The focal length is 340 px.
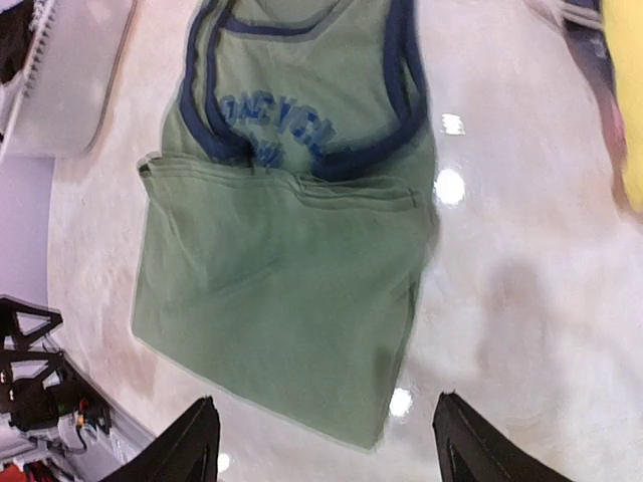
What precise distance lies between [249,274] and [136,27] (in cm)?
42.3

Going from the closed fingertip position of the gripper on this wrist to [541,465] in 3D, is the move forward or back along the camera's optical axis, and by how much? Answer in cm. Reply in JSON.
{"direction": "back", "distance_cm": 4.4}

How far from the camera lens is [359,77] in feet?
0.802

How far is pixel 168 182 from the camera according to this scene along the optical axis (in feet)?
0.996

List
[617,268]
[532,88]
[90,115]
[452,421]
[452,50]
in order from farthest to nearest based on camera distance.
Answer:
[90,115] → [452,50] → [532,88] → [617,268] → [452,421]

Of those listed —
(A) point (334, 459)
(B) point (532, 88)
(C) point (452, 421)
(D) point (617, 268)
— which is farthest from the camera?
(A) point (334, 459)

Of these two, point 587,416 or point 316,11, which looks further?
point 316,11

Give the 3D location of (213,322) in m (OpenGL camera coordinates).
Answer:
(-0.094, -0.071, -0.279)

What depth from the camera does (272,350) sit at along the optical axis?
26.1 centimetres

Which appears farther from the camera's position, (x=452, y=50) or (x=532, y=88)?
(x=452, y=50)

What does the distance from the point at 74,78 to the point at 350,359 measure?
0.475 m

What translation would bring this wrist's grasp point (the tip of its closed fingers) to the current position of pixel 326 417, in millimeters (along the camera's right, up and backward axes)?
(1, -82, -143)

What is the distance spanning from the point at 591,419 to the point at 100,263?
0.566 meters

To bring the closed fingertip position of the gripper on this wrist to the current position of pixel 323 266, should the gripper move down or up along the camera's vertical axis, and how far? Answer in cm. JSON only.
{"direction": "up", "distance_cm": 3.3}

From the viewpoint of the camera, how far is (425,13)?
22.0 centimetres

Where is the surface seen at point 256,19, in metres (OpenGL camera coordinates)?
(-0.064, 0.213, -0.281)

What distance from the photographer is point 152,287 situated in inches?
12.60

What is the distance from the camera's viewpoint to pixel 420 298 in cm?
22.9

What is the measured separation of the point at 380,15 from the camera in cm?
23.5

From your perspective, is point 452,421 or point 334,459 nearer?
point 452,421

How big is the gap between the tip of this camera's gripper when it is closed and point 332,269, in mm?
154

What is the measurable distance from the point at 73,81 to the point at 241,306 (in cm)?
38.3

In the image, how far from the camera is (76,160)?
0.454 meters

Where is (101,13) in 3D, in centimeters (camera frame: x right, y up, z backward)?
(-31.6, 32.3, -34.4)

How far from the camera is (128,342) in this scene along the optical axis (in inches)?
15.17

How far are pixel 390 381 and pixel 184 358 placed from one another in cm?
18.9

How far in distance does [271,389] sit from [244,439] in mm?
100
